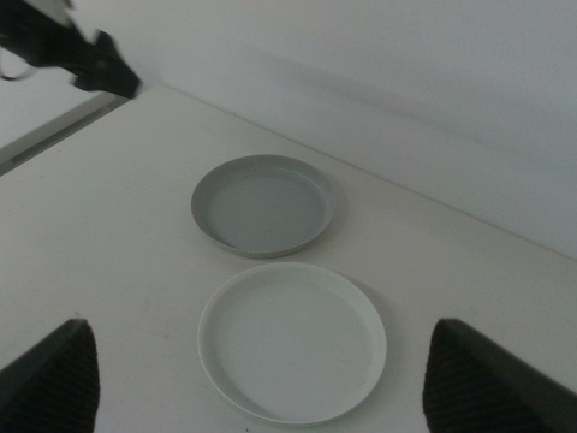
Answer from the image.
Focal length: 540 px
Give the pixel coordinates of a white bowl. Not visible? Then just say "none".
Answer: (292, 343)
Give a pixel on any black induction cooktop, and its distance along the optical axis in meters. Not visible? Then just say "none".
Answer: none
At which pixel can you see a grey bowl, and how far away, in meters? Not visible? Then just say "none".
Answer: (263, 205), 0.72 meters
